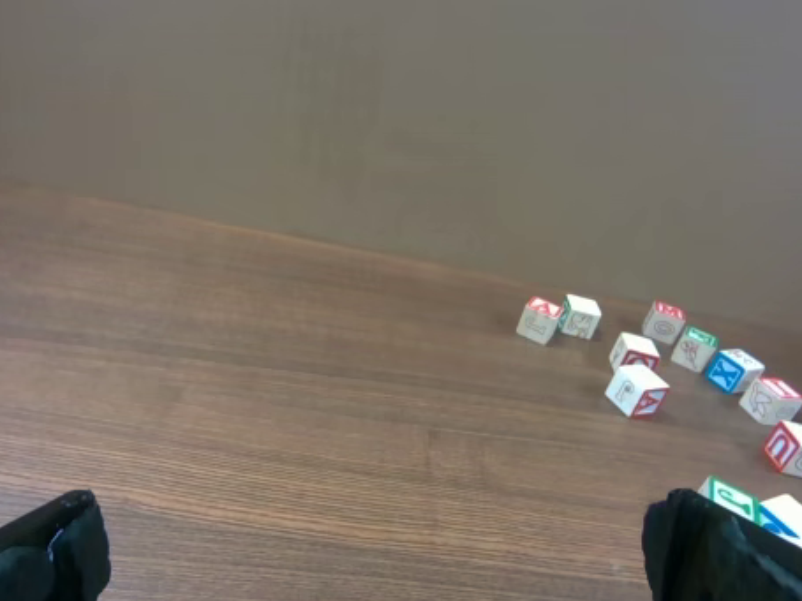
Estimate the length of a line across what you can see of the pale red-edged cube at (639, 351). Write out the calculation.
Real span ≈ 3.6 cm
Endpoints: (612, 351), (656, 351)
Apparent span = 656 - 612 = 44 px
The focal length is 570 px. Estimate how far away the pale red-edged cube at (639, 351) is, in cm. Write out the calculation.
Depth = focal length * real span / apparent span = 570 * 3.6 / 44 = 46.6 cm
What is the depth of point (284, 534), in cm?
29.0
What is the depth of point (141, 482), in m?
0.299
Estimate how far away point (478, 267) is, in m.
0.643
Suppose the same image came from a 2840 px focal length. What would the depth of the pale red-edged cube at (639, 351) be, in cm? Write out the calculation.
Depth = focal length * real span / apparent span = 2840 * 3.6 / 44 = 232.4 cm
